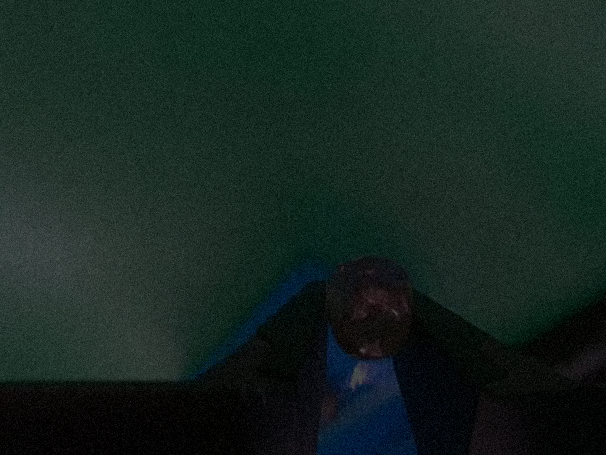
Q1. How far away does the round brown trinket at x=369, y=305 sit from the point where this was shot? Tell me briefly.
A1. Close to 0.077 metres.

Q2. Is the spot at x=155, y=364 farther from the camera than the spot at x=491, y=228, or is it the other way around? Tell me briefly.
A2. The spot at x=155, y=364 is deeper.

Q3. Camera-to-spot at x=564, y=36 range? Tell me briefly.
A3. About 0.131 metres from the camera.

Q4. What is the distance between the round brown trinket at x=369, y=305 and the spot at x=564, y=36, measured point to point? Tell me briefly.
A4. The distance is about 0.121 metres.

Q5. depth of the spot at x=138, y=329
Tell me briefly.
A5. I'd estimate 0.215 metres.

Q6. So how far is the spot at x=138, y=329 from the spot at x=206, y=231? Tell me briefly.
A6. Around 0.076 metres.

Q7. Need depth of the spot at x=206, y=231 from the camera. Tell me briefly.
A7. Roughly 0.179 metres.

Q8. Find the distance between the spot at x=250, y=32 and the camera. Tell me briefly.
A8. About 0.133 metres.

